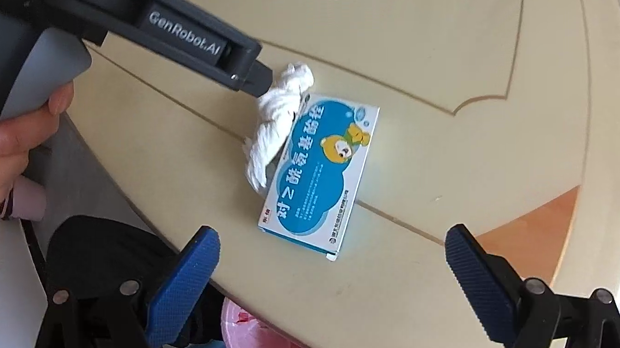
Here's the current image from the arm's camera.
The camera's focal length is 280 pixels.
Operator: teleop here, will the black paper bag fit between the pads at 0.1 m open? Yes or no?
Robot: There isn't a black paper bag in this view.
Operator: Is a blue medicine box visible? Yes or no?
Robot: Yes
